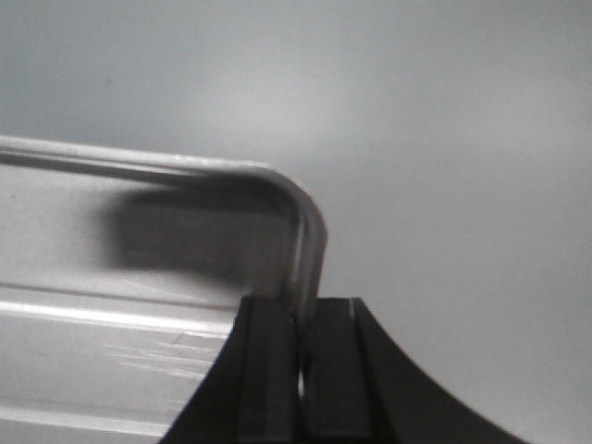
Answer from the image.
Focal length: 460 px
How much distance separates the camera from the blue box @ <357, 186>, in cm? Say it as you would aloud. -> Not found.
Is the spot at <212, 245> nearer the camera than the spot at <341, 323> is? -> No.
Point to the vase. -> No vase in view.
